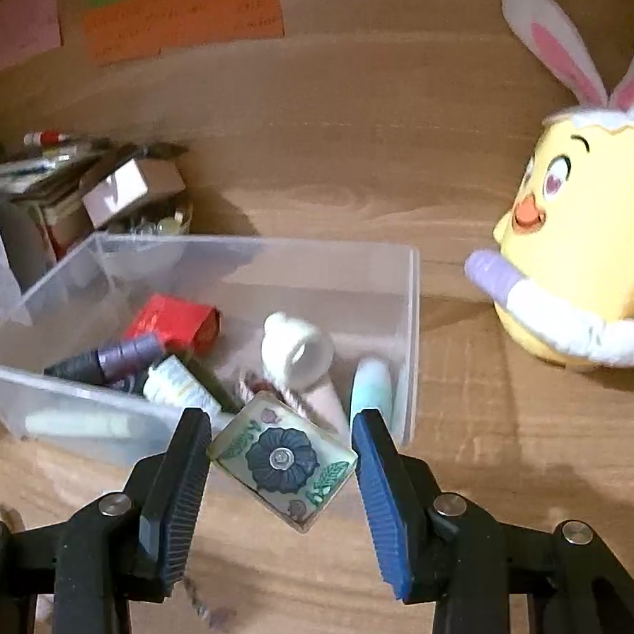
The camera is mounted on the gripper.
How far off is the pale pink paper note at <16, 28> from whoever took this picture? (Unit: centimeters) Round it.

35 centimeters

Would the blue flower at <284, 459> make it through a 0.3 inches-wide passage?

no

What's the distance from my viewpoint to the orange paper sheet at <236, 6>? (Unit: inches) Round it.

12 inches

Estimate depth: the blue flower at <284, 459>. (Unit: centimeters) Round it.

11 centimeters

